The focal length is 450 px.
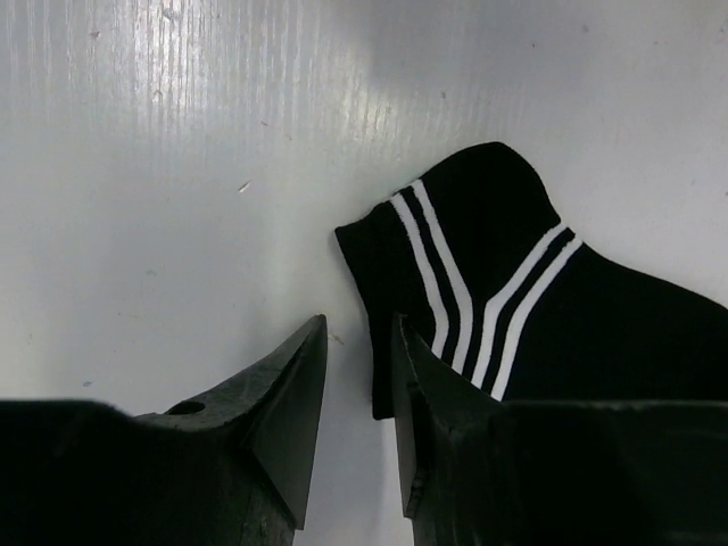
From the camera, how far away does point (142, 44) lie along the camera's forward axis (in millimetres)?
124

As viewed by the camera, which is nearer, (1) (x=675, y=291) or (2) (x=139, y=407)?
(2) (x=139, y=407)

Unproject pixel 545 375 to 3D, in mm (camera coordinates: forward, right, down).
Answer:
(170, 66, 40)

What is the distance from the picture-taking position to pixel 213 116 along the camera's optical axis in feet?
0.43

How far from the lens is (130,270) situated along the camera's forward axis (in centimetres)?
13.6

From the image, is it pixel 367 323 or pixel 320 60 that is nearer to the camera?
pixel 320 60

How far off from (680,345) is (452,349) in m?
0.10

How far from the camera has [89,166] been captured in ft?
0.42

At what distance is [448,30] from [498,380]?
12.2cm

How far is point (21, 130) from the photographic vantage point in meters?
0.12

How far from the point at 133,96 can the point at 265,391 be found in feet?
0.32

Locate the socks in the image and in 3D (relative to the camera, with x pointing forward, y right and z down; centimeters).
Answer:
[512,296], at (16.0, 5.0, 0.9)

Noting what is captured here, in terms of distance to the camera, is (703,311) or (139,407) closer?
(139,407)

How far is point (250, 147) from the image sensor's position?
0.444 ft

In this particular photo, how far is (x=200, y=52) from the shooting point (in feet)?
0.42

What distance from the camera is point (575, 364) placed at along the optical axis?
6.71 inches

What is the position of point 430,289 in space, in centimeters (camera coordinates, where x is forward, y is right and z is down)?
(15.3, 2.0, 0.6)
